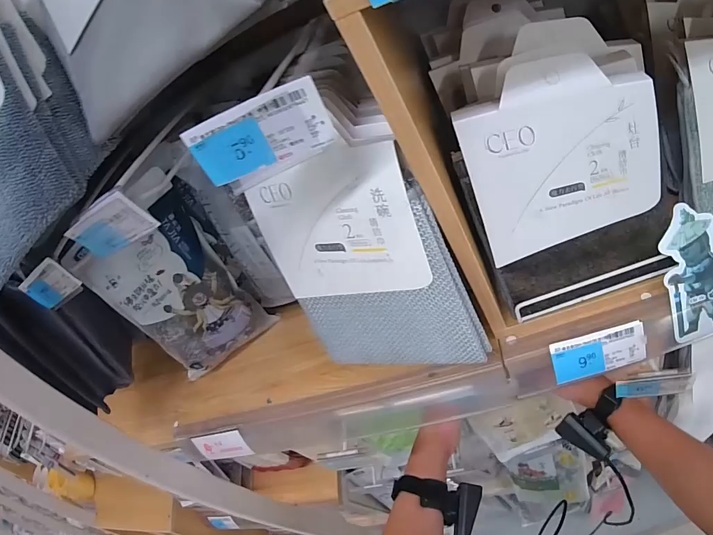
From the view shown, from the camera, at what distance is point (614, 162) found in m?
0.252

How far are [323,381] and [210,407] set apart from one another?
0.168m

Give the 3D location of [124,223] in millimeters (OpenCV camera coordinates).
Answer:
(-157, -31, 256)

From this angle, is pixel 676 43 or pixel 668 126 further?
pixel 668 126

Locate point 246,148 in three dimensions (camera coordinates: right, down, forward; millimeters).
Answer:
(-62, -64, 221)

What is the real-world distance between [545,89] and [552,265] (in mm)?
141

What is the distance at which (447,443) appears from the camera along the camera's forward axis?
46.4 cm

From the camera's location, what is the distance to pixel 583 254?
30.1 cm

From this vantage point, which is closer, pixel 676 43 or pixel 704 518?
pixel 676 43

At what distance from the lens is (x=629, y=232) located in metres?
0.281

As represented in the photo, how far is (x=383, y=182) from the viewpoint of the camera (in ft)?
0.830

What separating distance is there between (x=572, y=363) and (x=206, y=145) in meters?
0.312

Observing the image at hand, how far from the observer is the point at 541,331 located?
0.337m

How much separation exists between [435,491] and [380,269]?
28.9 centimetres

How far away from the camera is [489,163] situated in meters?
0.268

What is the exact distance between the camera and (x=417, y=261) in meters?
0.274

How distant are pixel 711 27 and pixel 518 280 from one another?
276 millimetres

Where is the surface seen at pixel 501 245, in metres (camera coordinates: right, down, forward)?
(0.107, -0.017, 0.305)

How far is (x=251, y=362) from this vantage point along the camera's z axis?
1.605 ft

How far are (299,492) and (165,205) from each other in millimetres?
597
